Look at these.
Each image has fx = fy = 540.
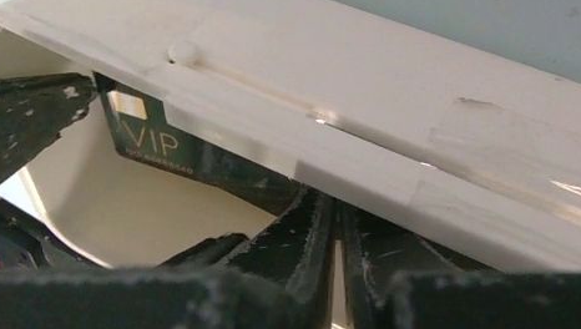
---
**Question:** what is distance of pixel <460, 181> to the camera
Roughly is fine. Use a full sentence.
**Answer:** By my estimate, pixel <460, 181> is 95 mm from the camera.

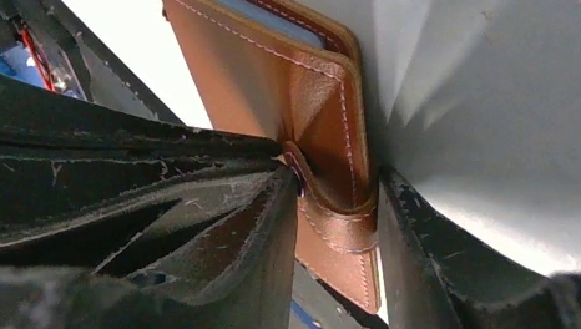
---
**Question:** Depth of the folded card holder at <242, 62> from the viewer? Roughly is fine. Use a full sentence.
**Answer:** The folded card holder at <242, 62> has a depth from the camera of 139 mm.

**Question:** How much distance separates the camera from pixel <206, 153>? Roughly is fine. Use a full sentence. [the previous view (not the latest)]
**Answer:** The range from the camera to pixel <206, 153> is 169 mm.

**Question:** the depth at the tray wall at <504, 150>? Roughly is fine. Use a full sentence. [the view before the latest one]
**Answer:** The tray wall at <504, 150> has a depth from the camera of 102 mm.

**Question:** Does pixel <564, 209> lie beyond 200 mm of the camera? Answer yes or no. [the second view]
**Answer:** no

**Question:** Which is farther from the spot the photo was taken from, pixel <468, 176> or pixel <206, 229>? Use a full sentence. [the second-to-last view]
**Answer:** Of the pair pixel <468, 176> and pixel <206, 229>, the one farther out is pixel <206, 229>.

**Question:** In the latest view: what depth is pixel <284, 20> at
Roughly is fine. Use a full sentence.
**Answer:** By my estimate, pixel <284, 20> is 131 mm from the camera.

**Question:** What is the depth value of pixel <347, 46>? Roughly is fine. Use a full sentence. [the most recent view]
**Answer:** By my estimate, pixel <347, 46> is 118 mm from the camera.

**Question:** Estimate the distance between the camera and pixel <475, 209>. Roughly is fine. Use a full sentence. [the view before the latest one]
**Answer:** Seen from the camera, pixel <475, 209> lies at a depth of 91 mm.

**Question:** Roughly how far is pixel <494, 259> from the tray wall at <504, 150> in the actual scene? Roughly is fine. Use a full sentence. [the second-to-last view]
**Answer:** The Euclidean distance from pixel <494, 259> to the tray wall at <504, 150> measures 25 mm.

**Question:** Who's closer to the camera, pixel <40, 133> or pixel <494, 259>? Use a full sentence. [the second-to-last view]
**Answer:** Of pixel <494, 259> and pixel <40, 133>, the one nearer the lens is pixel <494, 259>.

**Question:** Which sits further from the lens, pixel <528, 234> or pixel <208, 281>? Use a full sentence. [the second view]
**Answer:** Between pixel <208, 281> and pixel <528, 234>, the object deeper in the scene is pixel <528, 234>.

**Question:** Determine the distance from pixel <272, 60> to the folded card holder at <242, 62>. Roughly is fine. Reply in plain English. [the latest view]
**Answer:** Straight-line distance, pixel <272, 60> to the folded card holder at <242, 62>: 14 mm.

